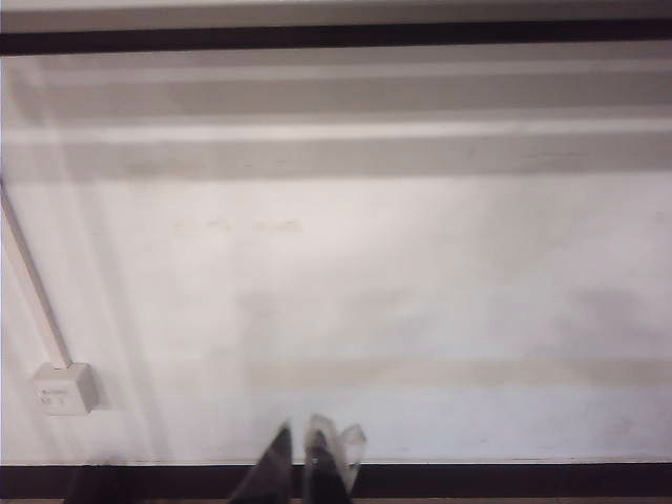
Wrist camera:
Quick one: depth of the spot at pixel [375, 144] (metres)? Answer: about 0.368 metres
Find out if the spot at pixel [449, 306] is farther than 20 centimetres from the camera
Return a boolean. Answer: true
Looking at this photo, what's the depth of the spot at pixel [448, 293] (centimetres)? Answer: about 43.1 centimetres
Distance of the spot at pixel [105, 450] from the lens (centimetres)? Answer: about 55.8 centimetres
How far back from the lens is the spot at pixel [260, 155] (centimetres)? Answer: about 37.4 centimetres
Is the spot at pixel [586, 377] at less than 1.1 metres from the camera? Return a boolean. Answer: true
